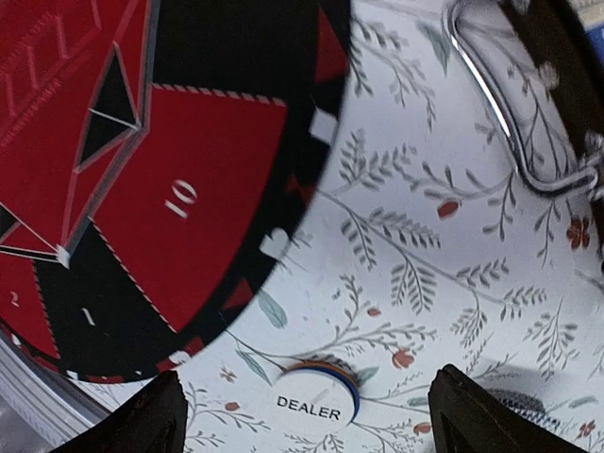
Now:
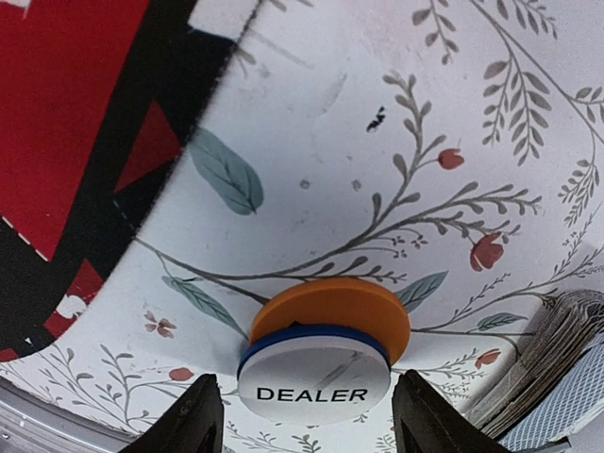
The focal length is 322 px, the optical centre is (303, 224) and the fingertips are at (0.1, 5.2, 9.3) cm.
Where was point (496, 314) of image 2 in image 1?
[419, 397]
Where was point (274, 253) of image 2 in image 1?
[290, 346]
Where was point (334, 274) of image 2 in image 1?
[318, 360]
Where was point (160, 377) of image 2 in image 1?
[219, 406]
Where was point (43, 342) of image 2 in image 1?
[149, 374]
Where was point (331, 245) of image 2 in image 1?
[316, 346]
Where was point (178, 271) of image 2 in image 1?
[244, 348]
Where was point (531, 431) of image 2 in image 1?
out of view
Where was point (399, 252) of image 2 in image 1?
[350, 353]
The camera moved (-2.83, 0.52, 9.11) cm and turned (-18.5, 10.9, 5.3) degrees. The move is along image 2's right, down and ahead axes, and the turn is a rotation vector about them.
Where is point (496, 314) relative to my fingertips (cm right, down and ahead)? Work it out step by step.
Same point in image 1: (419, 397)
Lens distortion: significant, but it mostly cancels in the depth
Without the rotation = (419, 397) rotated by (18.5, -10.9, -5.3) degrees = (354, 268)
Disparity in x = 354 - 496 = -142 px
Pixels from centre = 354 - 303 = 51 px
Depth = (focal length * move right - pixels from centre * move ahead) / disparity = (322 * (-2.83) - 51 * 9.11) / (-142) = (-911.26 - 464.61) / (-142) = -1375.87 / (-142) = 9.7 cm
Right of the camera ≈ 6.9 cm
Down from the camera ≈ 3.2 cm
Offset = (right, down, depth) - fingertips = (6.9, 3.2, 9.7) - (0.1, 5.2, 9.3) = (6.8, -2.0, 0.4) cm
Between the fingers? no
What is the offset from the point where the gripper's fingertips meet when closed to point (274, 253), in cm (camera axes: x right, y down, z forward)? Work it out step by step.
Same point in image 1: (290, 346)
Lens distortion: small
Without the rotation = (290, 346) rotated by (18.5, -10.9, -5.3) degrees = (236, 241)
Disparity in x = 236 - 274 = -38 px
Pixels from centre = 236 - 303 = -67 px
Depth = (focal length * move right - pixels from centre * move ahead) / disparity = (322 * (-2.83) - (-67) * 9.11) / (-38) = (-911.26 - (-610.37)) / (-38) = -300.89 / (-38) = 7.9 cm
Right of the camera = (x - centre x) * depth / focal length = (274 - 303) * 7.9 / 322 = -0.7 cm
Down from the camera = (y - centre y) * depth / focal length = (253 - 224) * 7.9 / 322 = 0.7 cm
Offset = (right, down, depth) - fingertips = (-0.7, 0.7, 7.9) - (0.1, 5.2, 9.3) = (-0.8, -4.5, -1.4) cm
Between the fingers? no
